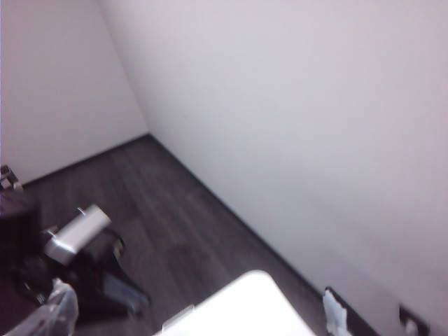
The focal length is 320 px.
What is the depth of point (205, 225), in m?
2.188
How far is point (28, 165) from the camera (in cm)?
308.5
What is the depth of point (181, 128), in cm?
224.7
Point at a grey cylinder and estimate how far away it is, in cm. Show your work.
Position in the image: (77, 234)
Edges: (66, 224), (86, 244)
Span in the image = sqrt((86 - 66)**2 + (244 - 224)**2) = 28 px
Actual span ~ 2.8 cm
Distance from the camera = focal length * actual span / span in the image = 320 * 2.8 / 28 = 32.0 cm
